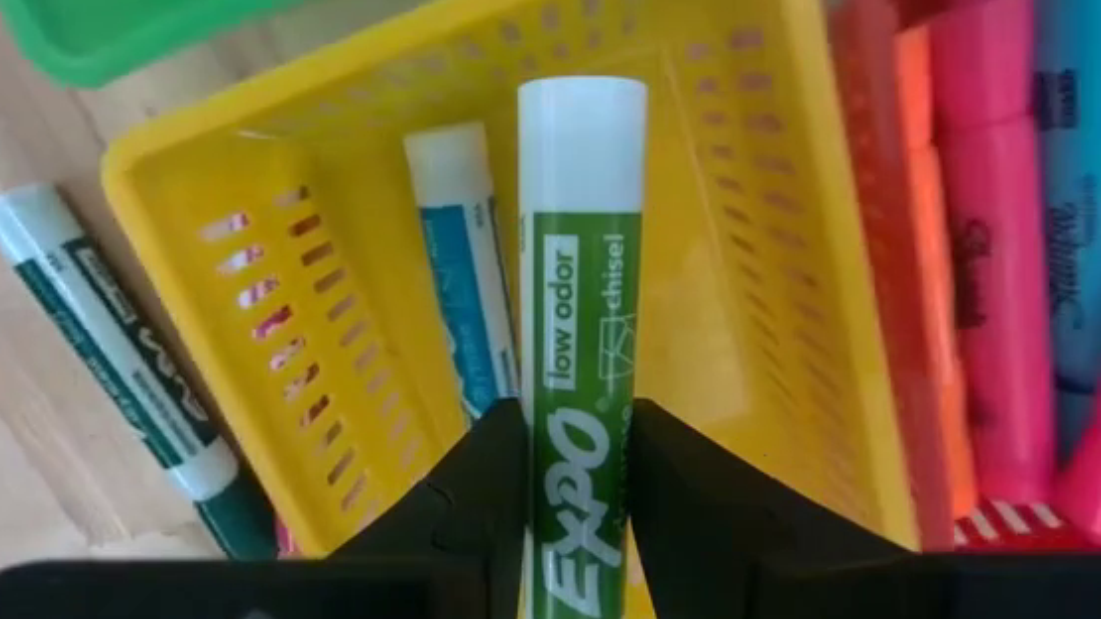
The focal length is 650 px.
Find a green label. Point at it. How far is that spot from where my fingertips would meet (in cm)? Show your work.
Where the fingertips would meet: pixel (574, 419), depth ≈ 10.9 cm
Green label: pixel (582, 288), depth ≈ 8.6 cm
Ahead = object depth − fingertip depth = 8.6 − 10.9 = -2.3 cm
Right of the fingertips ≈ -0.1 cm
Down from the fingertips ≈ -2.1 cm
Straight-line distance = √(ahead² + right² + down²) = √((-2.3)² + (-0.1)² + (-2.1)²) = 3.1 cm
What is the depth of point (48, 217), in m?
0.159
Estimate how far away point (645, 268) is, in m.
0.158
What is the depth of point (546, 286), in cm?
8.7
